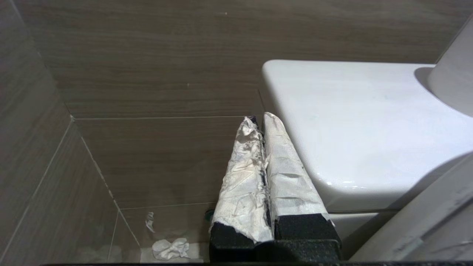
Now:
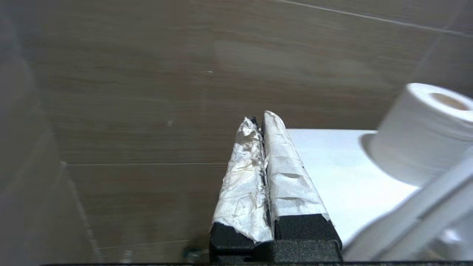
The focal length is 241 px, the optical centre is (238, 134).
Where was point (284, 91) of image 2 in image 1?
[316, 21]
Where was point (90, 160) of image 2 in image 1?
[99, 114]
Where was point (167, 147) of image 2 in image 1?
[180, 97]
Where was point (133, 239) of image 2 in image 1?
[154, 200]
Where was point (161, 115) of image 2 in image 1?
[170, 56]
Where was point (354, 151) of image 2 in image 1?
[410, 84]
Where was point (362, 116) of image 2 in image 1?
[412, 54]
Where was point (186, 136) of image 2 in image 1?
[200, 83]
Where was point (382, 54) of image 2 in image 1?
out of view
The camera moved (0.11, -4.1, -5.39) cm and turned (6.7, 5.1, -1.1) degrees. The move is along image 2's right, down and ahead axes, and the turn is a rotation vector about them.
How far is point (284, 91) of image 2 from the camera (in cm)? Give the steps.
Same point in image 1: (316, 21)
Lens distortion: small
Corrected for the turn = (316, 21) rotated by (-6.7, -5.1, 1.1) degrees = (292, 57)
Parallax in y = 57 - 91 = -34 px
Pixels from centre = 57 - 134 = -77 px
Depth = (focal length × move down - pixels from centre × move ahead) / parallax = (241 × (-4.1) - (-77) × (-5.39)) / (-34) = (-988.1 - 415.03) / (-34) = -1403.13 / (-34) = 41.3 cm
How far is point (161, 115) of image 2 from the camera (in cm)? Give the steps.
Same point in image 1: (170, 56)
Lens distortion: small
Corrected for the turn = (170, 56) rotated by (-6.7, -5.1, 1.1) degrees = (150, 83)
Parallax in y = 83 - 115 = -32 px
Pixels from centre = 83 - 134 = -51 px
Depth = (focal length × move down - pixels from centre × move ahead) / parallax = (241 × (-4.1) - (-51) × (-5.39)) / (-32) = (-988.1 - 274.89) / (-32) = -1262.99 / (-32) = 39.5 cm
